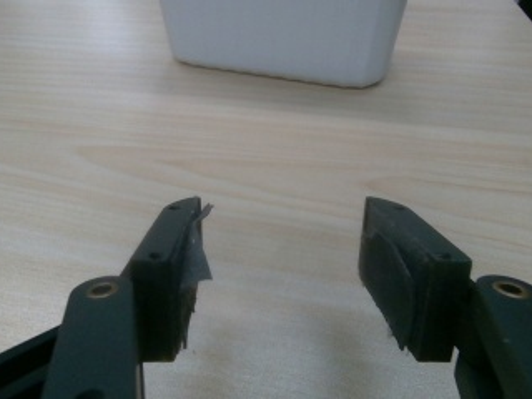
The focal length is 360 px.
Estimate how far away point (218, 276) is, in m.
0.136
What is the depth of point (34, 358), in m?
0.060
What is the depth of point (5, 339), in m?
0.122
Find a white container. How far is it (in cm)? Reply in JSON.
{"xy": [315, 40], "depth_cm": 20.5}
